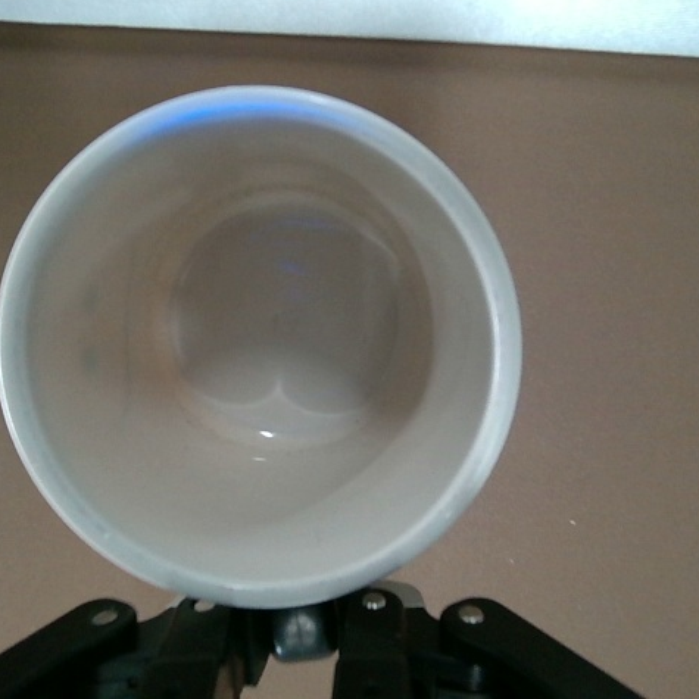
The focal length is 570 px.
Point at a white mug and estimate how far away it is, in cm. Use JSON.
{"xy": [258, 327], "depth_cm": 18.4}
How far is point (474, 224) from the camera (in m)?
0.178
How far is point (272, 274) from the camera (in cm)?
18.1
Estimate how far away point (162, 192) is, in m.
0.149
